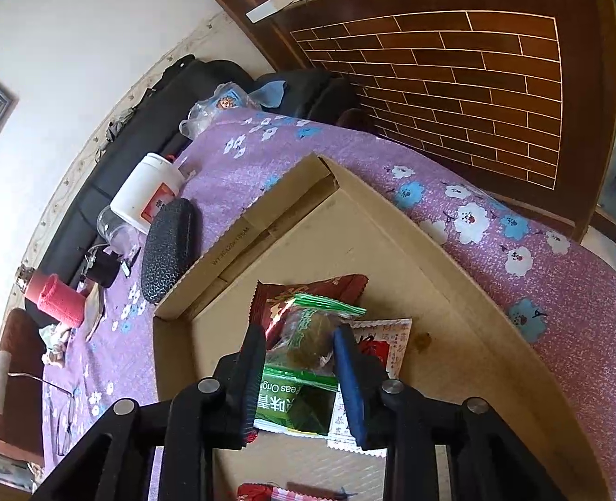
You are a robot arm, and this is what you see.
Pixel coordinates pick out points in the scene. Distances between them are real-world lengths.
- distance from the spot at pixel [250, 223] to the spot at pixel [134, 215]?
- Around 24.7 centimetres.
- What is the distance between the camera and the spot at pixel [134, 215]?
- Looks like 35.4 centimetres.
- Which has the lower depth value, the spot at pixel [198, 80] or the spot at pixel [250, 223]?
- Should be the spot at pixel [250, 223].
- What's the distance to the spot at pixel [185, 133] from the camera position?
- Depth: 100.7 centimetres.
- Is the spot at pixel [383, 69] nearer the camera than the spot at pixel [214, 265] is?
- No
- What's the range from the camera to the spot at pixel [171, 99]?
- Around 113.0 centimetres.
